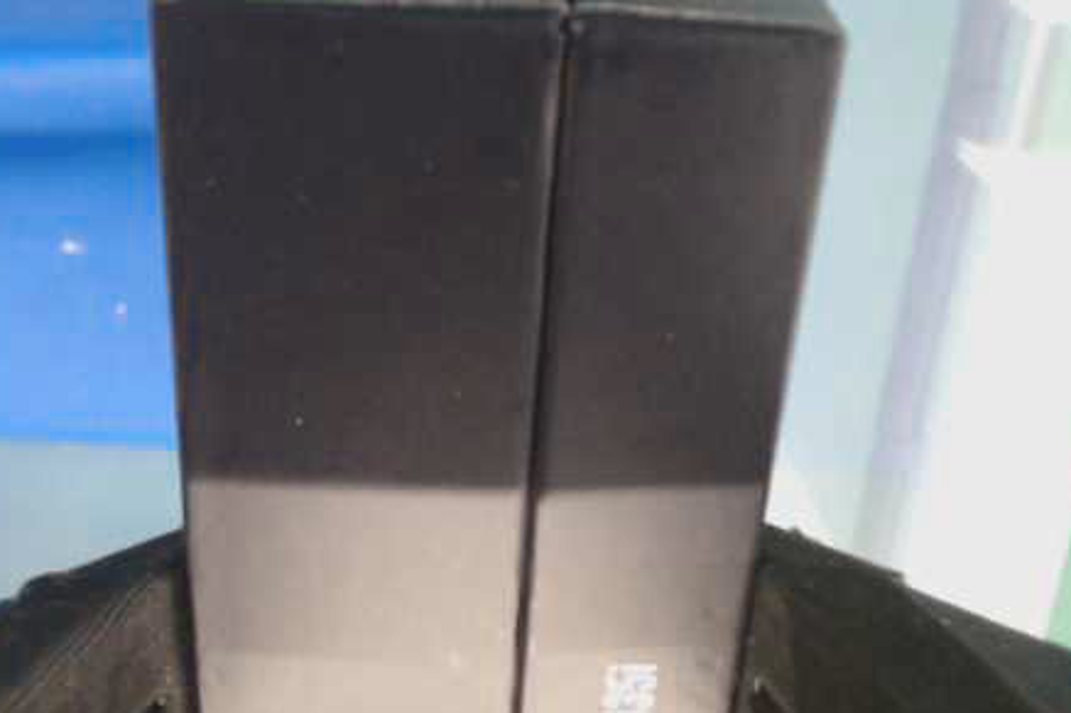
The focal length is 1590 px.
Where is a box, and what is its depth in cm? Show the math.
Pixel: (481, 393)
Edge pixels: (185, 469), (770, 469)
Apparent size = 770 - 185 = 585 px
True size ~ 5.1 cm
Depth = focal length * true size / apparent size = 1590 * 5.1 / 585 = 13.9 cm
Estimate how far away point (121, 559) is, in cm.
14.0
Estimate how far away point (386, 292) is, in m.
0.128
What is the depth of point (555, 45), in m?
0.117
